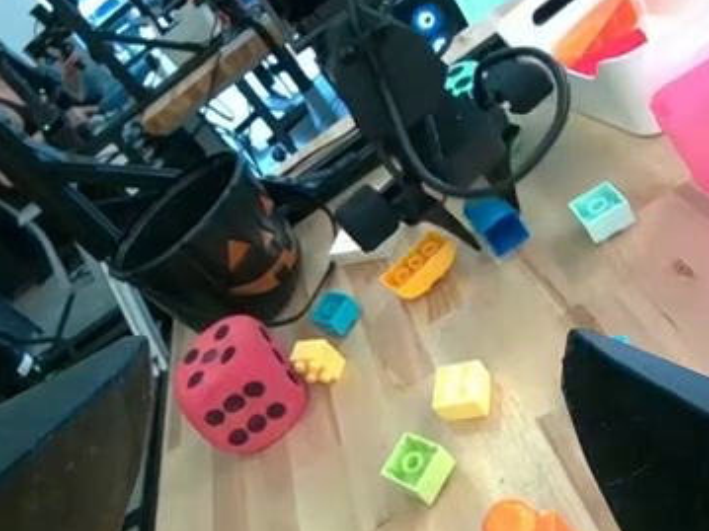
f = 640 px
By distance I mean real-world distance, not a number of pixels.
est. distance point (204, 376) to point (208, 466): 10.3 cm.
point (208, 466) distance to camera: 54.8 cm.
distance from camera to point (315, 227): 73.2 cm.
point (204, 376) z-depth: 49.6 cm.
point (8, 524) depth: 6.2 cm.
